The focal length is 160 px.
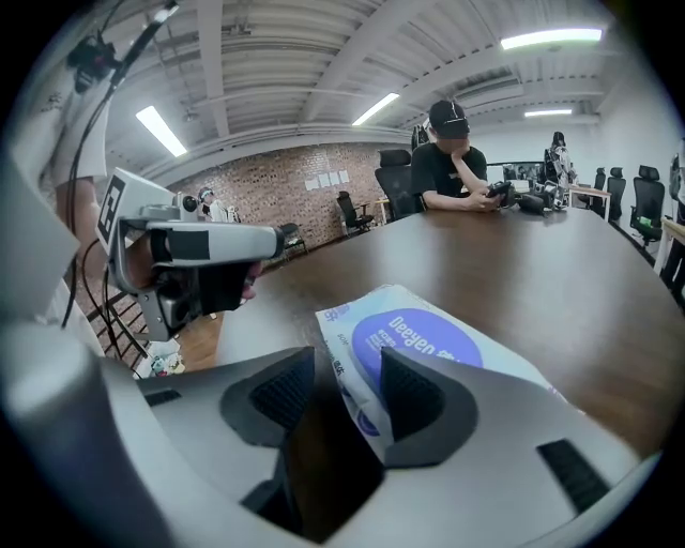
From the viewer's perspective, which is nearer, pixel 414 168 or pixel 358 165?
pixel 414 168

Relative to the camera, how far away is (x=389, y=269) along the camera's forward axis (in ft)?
0.99

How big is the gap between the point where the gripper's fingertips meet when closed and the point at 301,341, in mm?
110

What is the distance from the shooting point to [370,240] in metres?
0.50

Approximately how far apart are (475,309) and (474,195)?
569mm

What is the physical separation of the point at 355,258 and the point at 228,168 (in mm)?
3655

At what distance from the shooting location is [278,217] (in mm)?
3234

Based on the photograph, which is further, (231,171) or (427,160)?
(231,171)

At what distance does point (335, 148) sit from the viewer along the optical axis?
343.2cm

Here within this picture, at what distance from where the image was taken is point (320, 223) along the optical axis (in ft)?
12.26

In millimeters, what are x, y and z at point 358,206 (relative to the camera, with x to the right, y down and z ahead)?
(380, -1690, 4118)

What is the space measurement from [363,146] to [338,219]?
2.24 m

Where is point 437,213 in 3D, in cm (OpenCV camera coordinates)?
(40.3, -24.2, 62.0)

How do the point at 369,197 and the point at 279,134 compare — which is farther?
the point at 369,197

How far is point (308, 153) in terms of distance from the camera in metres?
3.17

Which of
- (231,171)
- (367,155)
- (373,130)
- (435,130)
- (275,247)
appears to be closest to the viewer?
(275,247)

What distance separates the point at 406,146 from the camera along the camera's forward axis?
4.42 metres

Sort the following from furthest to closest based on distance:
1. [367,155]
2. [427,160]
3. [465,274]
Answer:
[367,155], [427,160], [465,274]

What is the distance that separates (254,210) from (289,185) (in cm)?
92.0

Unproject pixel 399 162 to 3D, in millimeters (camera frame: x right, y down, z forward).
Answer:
(495, -950, 1232)

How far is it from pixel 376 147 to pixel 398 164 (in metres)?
3.81

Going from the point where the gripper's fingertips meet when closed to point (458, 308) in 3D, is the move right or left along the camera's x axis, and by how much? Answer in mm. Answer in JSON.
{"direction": "right", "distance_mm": 141}

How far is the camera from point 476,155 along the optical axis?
1.872ft

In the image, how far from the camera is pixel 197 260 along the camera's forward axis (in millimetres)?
85

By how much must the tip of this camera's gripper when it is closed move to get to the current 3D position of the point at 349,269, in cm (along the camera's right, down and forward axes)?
(2.0, -5.4, 24.5)

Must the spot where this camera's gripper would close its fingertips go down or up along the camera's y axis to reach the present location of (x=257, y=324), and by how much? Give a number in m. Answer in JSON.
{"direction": "down", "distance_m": 0.045}

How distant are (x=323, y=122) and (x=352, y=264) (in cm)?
422.5
